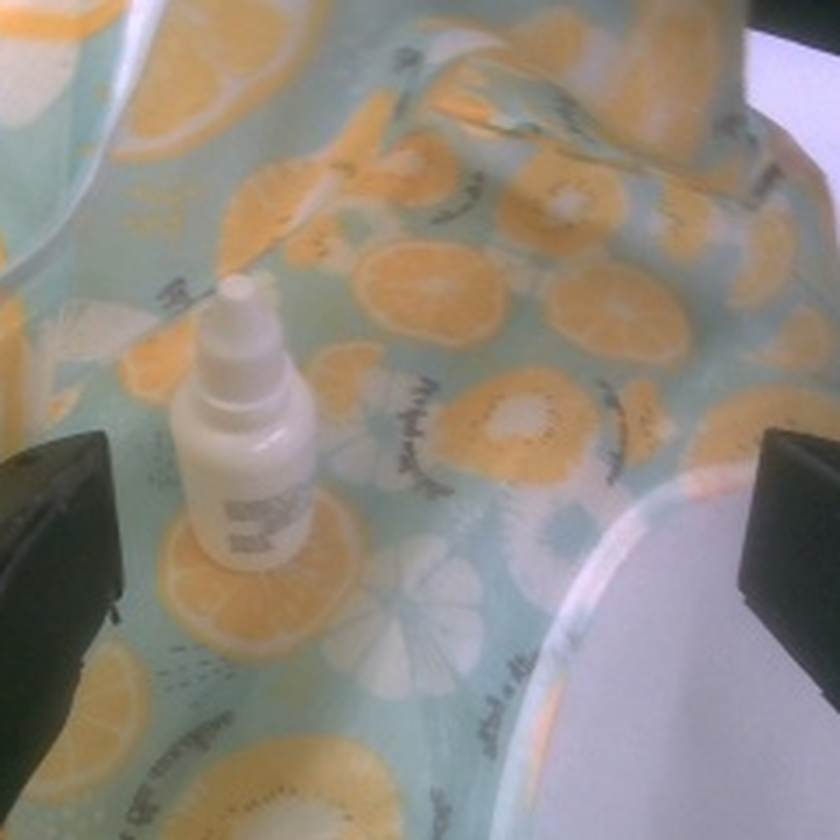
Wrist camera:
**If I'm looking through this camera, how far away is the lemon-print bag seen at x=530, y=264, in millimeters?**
The depth of the lemon-print bag seen at x=530, y=264 is 262 mm.

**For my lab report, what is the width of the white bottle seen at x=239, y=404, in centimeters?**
The width across the white bottle seen at x=239, y=404 works out to 2.8 cm.

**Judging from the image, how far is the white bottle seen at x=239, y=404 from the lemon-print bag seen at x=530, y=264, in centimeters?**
The distance from the white bottle seen at x=239, y=404 to the lemon-print bag seen at x=530, y=264 is 15.1 cm.

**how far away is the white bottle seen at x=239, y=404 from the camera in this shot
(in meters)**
The z-distance from the camera to the white bottle seen at x=239, y=404 is 0.145 m.

